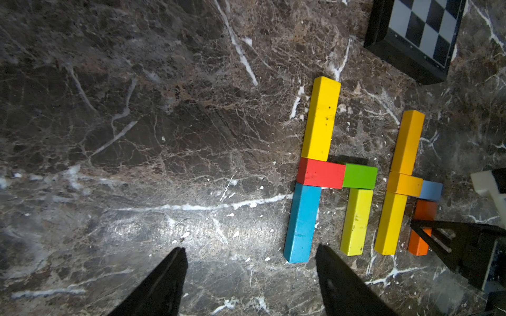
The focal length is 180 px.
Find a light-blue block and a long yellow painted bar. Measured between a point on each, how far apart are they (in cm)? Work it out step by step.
Light-blue block: at (304, 204), depth ≈ 21.0 cm
Long yellow painted bar: at (394, 205), depth ≈ 26.9 cm
Offset across the image ≈ 15.6 cm
Depth offset = 26.9 - 21.0 = 5.9 cm
Total distance = √(offset across the image² + depth offset²) = √(15.6² + 5.9²) = 16.7 cm
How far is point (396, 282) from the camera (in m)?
0.31
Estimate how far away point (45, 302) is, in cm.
14.7
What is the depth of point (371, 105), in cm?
25.2
